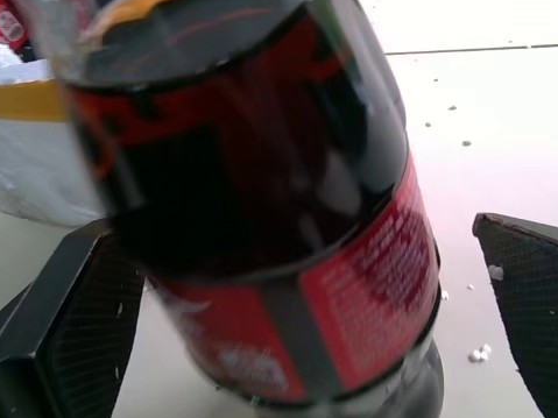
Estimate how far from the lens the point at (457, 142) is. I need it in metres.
approximately 0.191 metres
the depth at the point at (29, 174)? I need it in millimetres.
approximately 190 millimetres
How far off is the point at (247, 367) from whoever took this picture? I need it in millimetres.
approximately 75 millimetres
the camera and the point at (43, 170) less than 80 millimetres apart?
no
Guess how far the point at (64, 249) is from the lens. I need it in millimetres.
approximately 70 millimetres
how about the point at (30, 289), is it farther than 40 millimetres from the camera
yes
